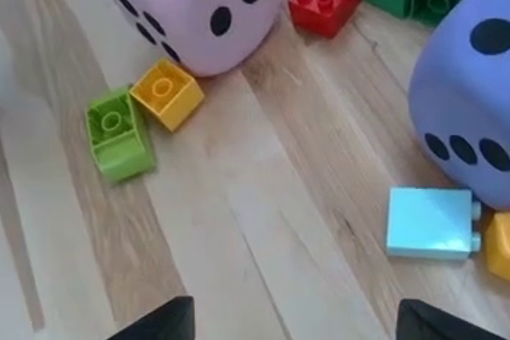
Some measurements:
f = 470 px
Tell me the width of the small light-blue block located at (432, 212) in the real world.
Approx. 3.8 cm
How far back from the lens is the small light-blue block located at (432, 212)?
Approx. 23.0 cm
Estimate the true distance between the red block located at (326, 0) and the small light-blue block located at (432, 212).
Approx. 14.8 cm
